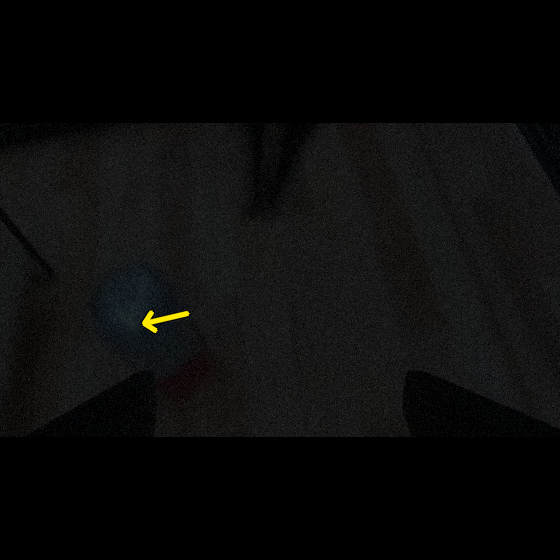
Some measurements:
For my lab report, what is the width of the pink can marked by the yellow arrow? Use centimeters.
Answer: roughly 6.2 cm
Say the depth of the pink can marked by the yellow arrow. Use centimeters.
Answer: roughly 30.7 cm
